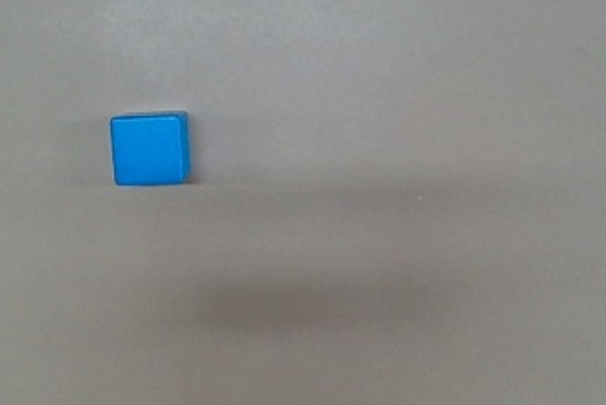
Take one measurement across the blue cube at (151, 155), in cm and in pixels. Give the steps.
Real span ≈ 5.1 cm
Edges: (149, 115), (153, 186)
Span in pixels = √((153 − 149)² + (186 − 115)²) = 71 px
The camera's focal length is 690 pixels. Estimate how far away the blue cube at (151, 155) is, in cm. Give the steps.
Depth = focal length × real span ÷ span in pixels = 690 × 5.1 ÷ 71 = 49.6 cm
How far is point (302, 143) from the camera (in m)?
0.540
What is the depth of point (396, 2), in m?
0.520
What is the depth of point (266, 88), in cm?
53.2
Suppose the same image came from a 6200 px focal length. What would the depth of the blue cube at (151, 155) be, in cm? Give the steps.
Depth = focal length × real span ÷ span in pixels = 6200 × 5.1 ÷ 71 = 445.4 cm
